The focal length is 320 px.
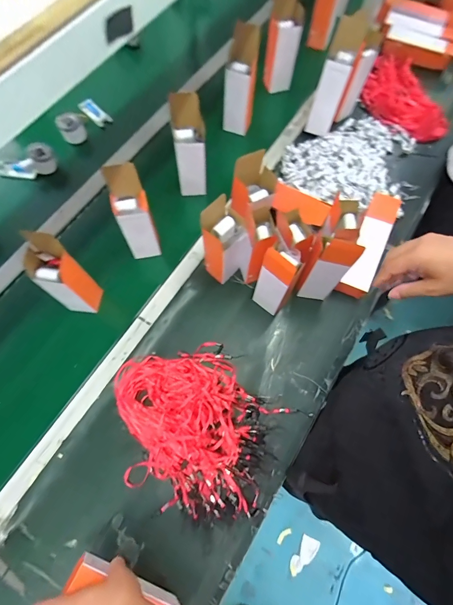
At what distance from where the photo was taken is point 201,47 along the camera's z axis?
1487 mm

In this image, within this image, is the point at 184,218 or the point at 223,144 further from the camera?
the point at 223,144

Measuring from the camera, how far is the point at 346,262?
0.573 m

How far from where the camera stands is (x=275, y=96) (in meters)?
1.022

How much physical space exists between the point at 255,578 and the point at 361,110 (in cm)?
168.0

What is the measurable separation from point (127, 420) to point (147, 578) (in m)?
0.268

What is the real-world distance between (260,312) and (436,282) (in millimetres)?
390

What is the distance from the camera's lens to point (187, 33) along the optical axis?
1.403 m

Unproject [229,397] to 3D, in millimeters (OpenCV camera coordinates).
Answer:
(7, 197, 657)

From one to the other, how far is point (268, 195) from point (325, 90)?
41.9cm

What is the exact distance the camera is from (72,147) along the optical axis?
2.979 ft

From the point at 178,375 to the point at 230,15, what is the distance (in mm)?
1543

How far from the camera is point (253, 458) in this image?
634 mm

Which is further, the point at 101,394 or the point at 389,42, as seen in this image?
the point at 389,42

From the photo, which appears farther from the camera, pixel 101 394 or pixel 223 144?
pixel 223 144

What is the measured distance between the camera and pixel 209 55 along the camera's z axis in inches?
61.51

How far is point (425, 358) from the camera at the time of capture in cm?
35.1

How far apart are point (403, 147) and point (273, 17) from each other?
0.510 metres

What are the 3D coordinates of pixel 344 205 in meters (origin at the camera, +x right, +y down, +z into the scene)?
(0.230, -0.190, 0.617)

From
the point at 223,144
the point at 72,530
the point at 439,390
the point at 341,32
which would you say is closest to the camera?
the point at 439,390

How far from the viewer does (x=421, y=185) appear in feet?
2.812

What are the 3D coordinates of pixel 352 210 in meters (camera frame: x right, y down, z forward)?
(0.248, -0.181, 0.624)

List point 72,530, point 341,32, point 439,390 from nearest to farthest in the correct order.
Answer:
point 439,390 < point 72,530 < point 341,32
